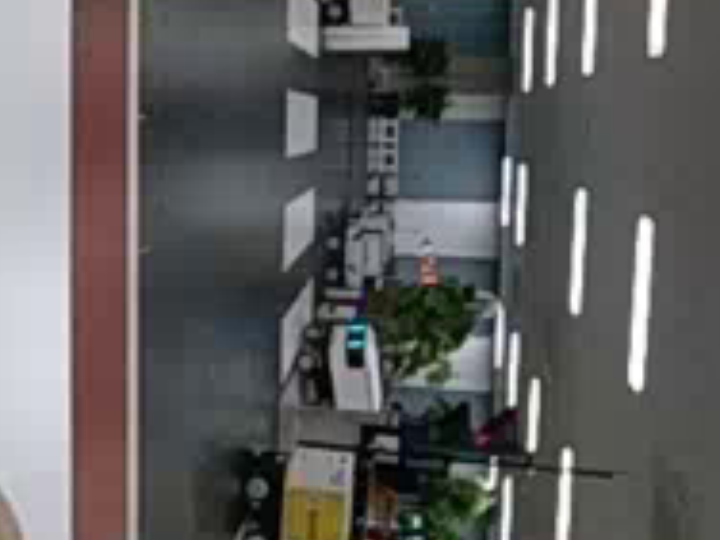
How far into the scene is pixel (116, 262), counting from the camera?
301.6 centimeters
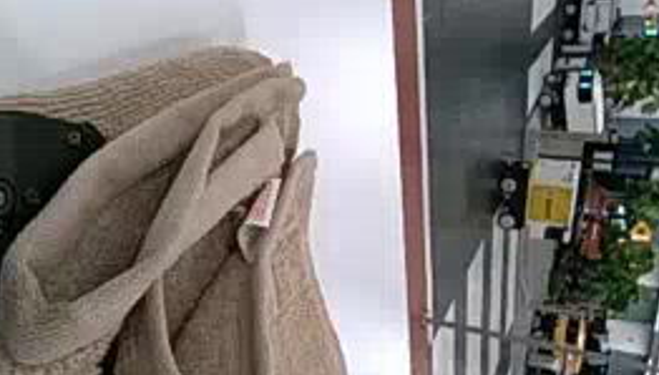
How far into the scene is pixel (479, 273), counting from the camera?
448.5 centimeters
